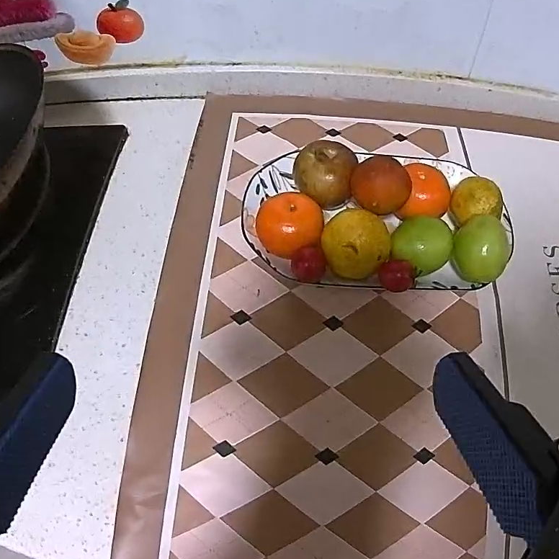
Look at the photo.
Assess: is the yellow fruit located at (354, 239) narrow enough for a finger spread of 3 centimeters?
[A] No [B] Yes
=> [A]
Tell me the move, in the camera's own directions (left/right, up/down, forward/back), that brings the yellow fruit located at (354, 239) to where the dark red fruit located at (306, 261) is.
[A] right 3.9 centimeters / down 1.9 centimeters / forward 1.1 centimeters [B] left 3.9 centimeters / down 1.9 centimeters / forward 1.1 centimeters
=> [B]
